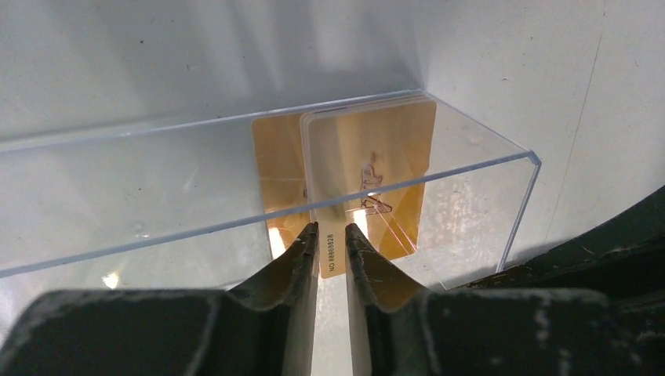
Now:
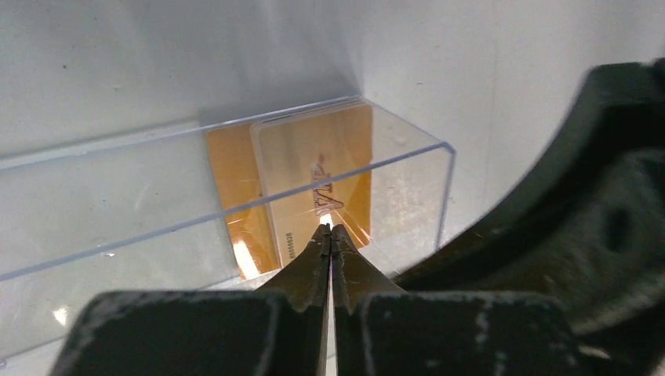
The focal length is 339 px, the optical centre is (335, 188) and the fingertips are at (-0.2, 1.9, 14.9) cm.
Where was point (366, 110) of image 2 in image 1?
[429, 107]
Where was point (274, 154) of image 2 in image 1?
[323, 150]
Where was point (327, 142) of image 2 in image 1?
[381, 140]
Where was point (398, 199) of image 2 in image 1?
[462, 204]
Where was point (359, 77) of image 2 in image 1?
[424, 70]
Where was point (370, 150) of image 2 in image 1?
[428, 152]
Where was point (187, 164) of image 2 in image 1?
[232, 155]
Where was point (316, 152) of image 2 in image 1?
[368, 150]
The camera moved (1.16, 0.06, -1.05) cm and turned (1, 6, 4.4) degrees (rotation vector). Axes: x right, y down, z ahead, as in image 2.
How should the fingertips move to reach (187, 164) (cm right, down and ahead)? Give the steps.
Same point in image 1: (232, 155)
Lens distortion: small
Corrected for the turn = (232, 155) rotated by (-1, -6, -4.4) degrees = (190, 169)
Shift in y = 169 − 164 = 5 px, too small to triangulate
Depth by eye ≈ 14.2 cm
Right of the camera = (x − centre x) × depth / focal length = (187 − 335) × 14.2 / 339 = -6.2 cm
Down from the camera = (y − centre y) × depth / focal length = (164 − 188) × 14.2 / 339 = -1.0 cm
Offset = (right, down, depth) − fingertips = (-6.2, -1.0, 14.2) − (-0.2, 1.9, 14.9) = (-6.0, -2.9, -0.7) cm
Between the fingers? no
